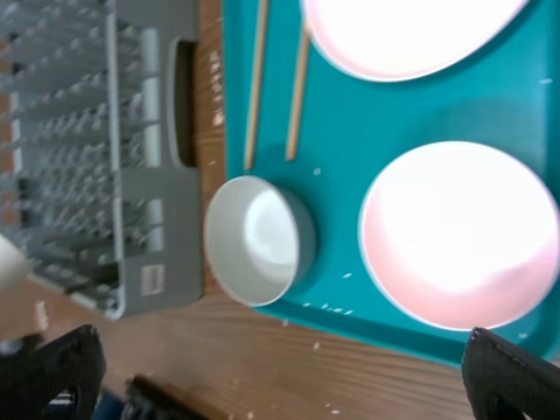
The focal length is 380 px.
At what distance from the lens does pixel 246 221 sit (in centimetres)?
40.6

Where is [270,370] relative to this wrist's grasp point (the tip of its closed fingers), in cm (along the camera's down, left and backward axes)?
(14.1, 1.1, -31.9)

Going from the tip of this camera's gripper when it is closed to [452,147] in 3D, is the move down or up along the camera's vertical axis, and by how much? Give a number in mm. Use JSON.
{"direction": "up", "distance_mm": 73}

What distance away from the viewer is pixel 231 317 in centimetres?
44.8

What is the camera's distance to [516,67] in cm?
24.8

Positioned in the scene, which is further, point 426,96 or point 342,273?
point 342,273

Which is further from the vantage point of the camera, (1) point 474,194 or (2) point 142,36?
(2) point 142,36

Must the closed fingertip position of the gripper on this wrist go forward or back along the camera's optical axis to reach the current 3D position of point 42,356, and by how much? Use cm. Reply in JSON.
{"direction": "back", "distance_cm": 2.0}

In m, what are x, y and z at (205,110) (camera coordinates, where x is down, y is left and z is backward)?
(-0.120, 0.089, -0.453)

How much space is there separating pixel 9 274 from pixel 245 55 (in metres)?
0.34

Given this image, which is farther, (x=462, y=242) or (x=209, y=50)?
(x=209, y=50)

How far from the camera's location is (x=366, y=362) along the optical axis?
1.103ft

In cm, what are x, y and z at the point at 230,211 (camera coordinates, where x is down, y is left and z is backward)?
(0.2, 5.1, -39.5)

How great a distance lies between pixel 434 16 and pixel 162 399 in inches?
22.13

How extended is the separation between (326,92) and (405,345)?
22.5 cm

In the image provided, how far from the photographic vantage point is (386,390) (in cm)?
32.6

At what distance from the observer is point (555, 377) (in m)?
0.07

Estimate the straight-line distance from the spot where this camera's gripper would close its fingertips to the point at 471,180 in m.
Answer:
0.20

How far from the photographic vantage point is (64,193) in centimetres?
67.5

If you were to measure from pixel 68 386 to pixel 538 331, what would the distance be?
0.27 m

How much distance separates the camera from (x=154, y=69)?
0.42 metres

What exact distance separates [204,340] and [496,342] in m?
0.45

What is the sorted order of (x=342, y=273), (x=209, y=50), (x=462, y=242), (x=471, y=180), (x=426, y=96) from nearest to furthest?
(x=471, y=180)
(x=462, y=242)
(x=426, y=96)
(x=342, y=273)
(x=209, y=50)

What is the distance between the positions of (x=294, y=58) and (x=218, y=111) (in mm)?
119

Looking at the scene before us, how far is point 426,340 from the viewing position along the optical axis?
0.29 m

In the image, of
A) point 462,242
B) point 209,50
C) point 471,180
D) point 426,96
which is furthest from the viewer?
point 209,50

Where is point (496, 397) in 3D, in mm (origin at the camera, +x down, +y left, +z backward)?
(41, -47, -81)
